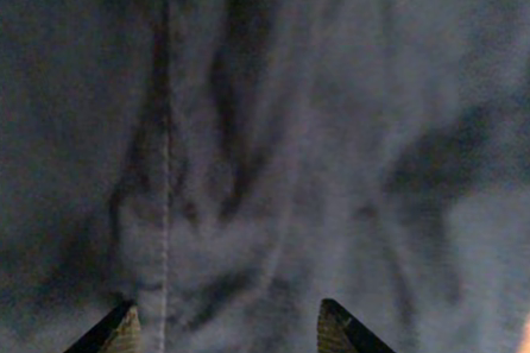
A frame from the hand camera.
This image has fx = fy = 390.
Would you say the navy garment at 224,145 is less than 87 mm from the gripper's fingertips?
A) Yes B) No

A

